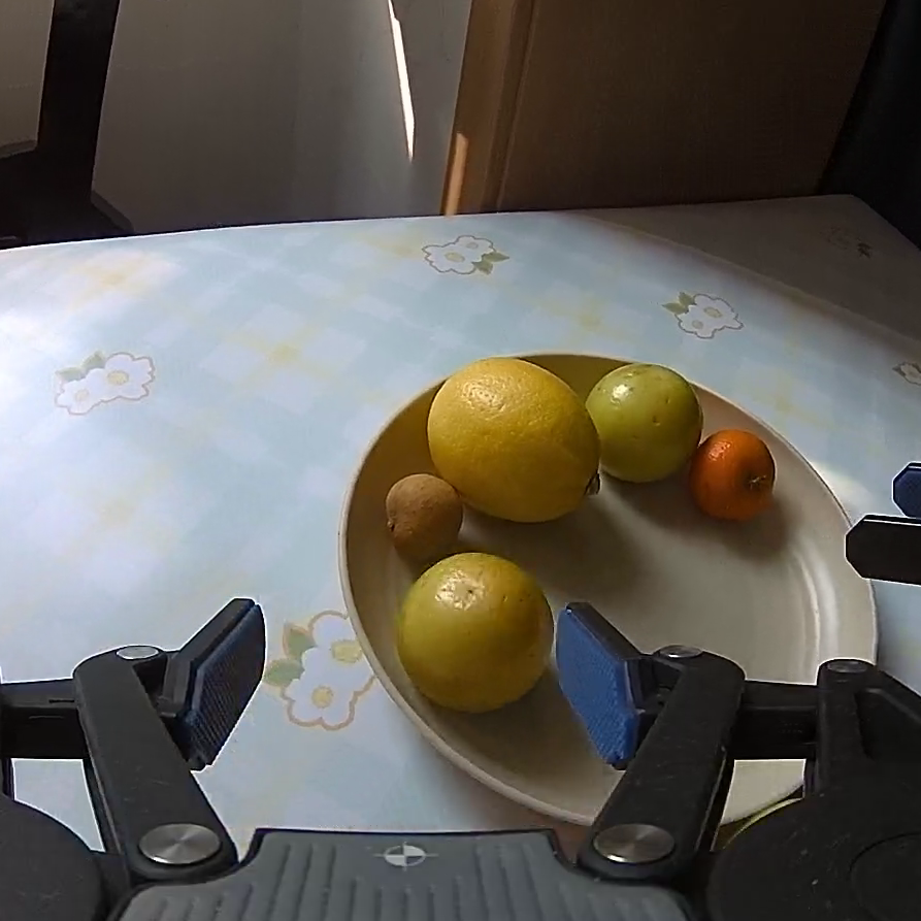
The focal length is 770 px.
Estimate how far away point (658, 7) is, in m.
0.407
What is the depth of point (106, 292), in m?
0.362
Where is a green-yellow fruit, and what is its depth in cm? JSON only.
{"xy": [642, 422], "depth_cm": 28.0}
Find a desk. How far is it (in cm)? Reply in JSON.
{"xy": [8, 438], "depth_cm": 28.9}
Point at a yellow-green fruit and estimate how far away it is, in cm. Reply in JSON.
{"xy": [475, 632], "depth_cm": 20.6}
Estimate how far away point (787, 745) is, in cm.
8.8
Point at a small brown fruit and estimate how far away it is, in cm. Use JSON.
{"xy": [423, 516], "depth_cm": 25.6}
